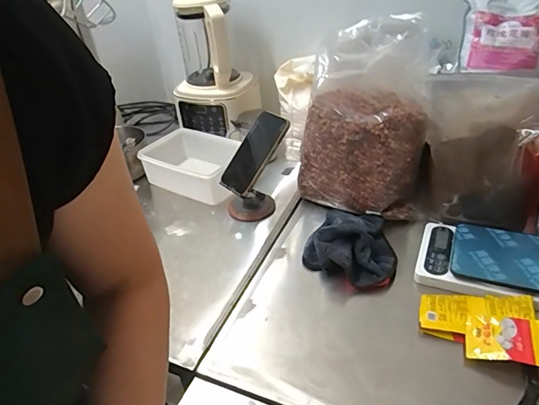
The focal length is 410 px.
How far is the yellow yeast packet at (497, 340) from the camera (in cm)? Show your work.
Opposite edges: (465, 337), (533, 344)
Physical size across the view ≈ 8.5 cm
Size in pixels = √((533 − 465)² + (344 − 337)²) = 68 px
Depth = focal length × physical size ÷ size in pixels = 410 × 8.5 ÷ 68 = 51.2 cm
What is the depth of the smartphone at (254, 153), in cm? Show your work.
Opposite edges: (277, 115), (230, 191)
Physical size across the view ≈ 16.6 cm
Size in pixels = √((277 − 230)² + (191 − 115)²) = 89 px
Depth = focal length × physical size ÷ size in pixels = 410 × 16.6 ÷ 89 = 76.5 cm
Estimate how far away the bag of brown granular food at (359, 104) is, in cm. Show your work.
Opposite edges: (390, 15), (363, 213)
Physical size across the view ≈ 36.2 cm
Size in pixels = √((390 − 363)² + (213 − 15)²) = 200 px
Depth = focal length × physical size ÷ size in pixels = 410 × 36.2 ÷ 200 = 74.2 cm
